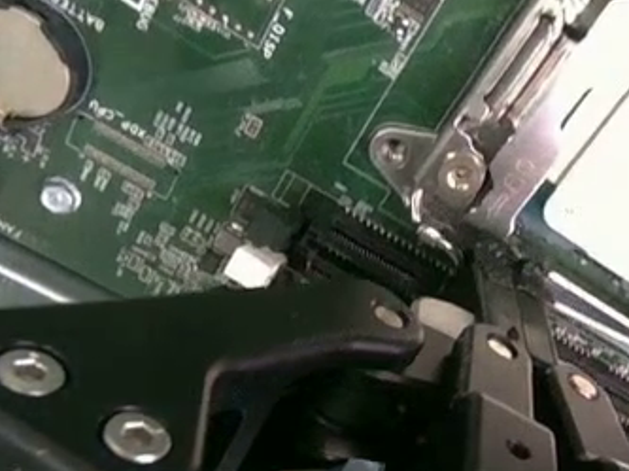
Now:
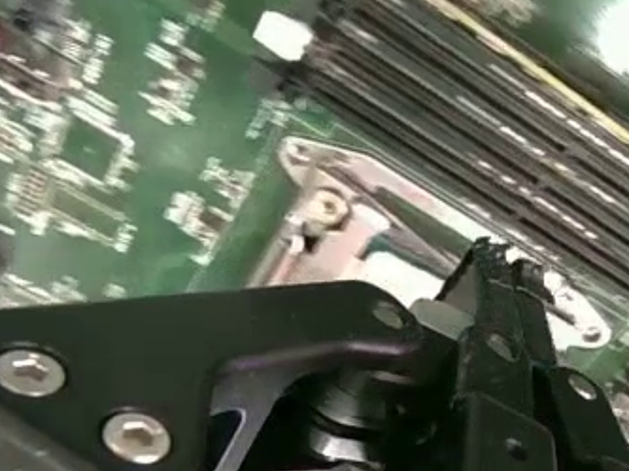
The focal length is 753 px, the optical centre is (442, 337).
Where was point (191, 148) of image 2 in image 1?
out of view
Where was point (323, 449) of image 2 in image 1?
moved
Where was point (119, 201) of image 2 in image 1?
out of view
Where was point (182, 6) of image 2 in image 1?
out of view
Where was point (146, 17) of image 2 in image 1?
out of view
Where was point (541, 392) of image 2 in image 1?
on the gripper
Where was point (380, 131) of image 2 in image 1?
out of view
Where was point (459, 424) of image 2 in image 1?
on the gripper
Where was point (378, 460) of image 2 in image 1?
on the gripper
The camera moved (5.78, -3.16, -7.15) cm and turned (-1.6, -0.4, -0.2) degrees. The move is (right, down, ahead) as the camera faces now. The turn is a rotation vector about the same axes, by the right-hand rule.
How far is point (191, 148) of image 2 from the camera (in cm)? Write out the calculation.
Match in image 1: out of view, so can't triangulate
Estimated depth ≈ 18.8 cm
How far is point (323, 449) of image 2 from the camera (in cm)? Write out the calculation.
Match in image 1: it moved, so can't triangulate
Estimated depth ≈ 10.7 cm
